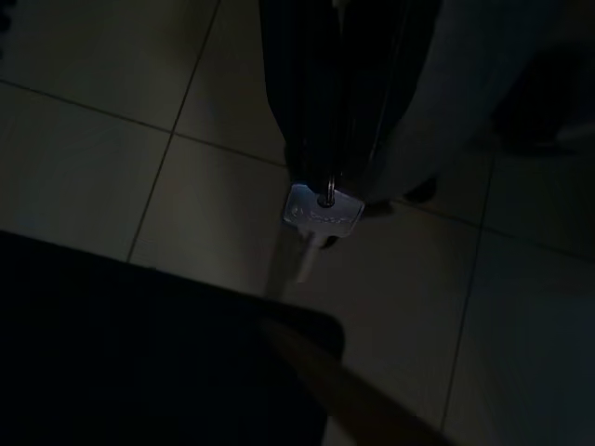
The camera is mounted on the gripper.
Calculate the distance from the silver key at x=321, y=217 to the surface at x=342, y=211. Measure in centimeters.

Around 0.9 cm.

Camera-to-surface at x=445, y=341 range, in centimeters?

Around 65.0 cm.

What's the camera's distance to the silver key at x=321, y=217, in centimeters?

Around 12.1 cm.

